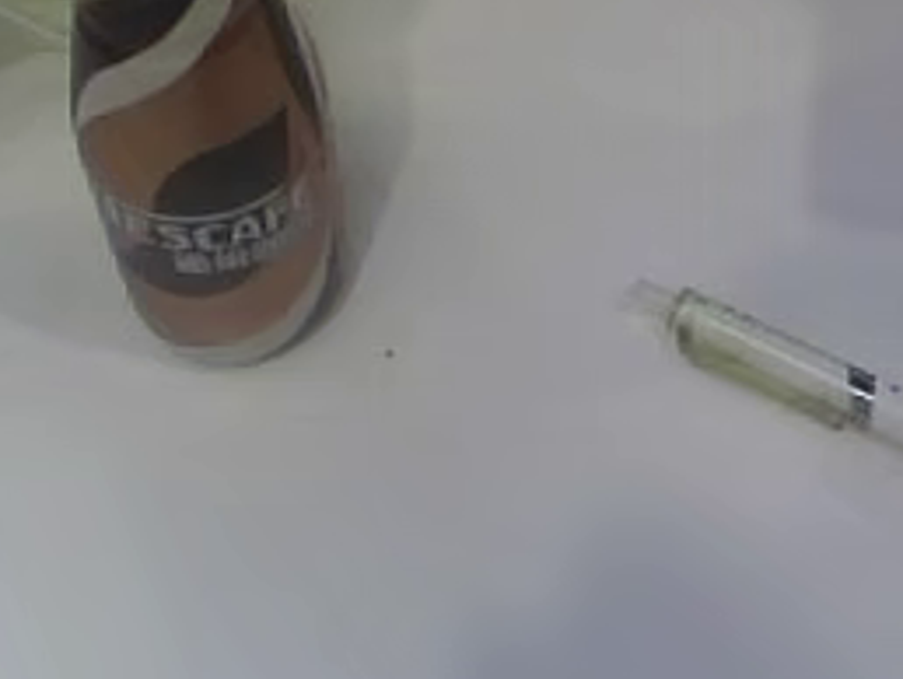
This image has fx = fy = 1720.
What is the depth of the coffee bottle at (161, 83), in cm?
37.1
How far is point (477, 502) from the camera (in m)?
0.42
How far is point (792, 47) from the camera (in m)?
0.45
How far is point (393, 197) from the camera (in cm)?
45.5
